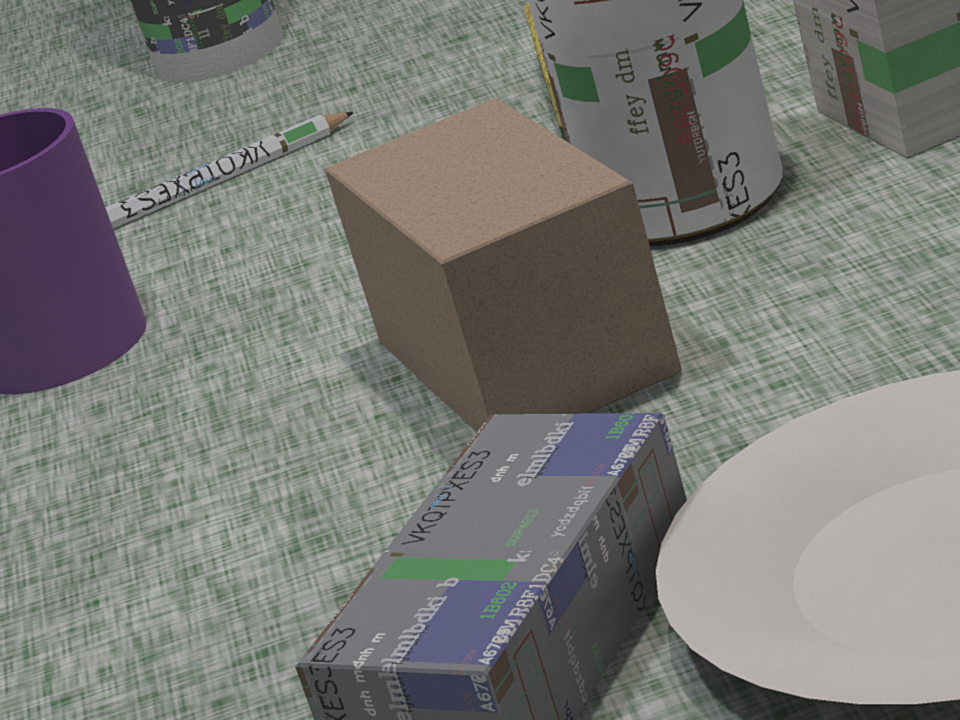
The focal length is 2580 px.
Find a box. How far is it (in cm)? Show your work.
Location: (507, 577)
Edge pixels: (416, 510), (610, 661)
Size in the image = √((610 − 416)² + (661 − 510)²) = 246 px
Real size ≈ 6.9 cm
Distance = focal length × real size ÷ size in the image = 2580 × 6.9 ÷ 246 = 72.4 cm
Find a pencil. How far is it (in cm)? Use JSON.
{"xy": [223, 168], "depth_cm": 109.9}
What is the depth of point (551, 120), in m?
1.065
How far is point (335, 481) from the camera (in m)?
0.838
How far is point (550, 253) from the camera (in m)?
0.807
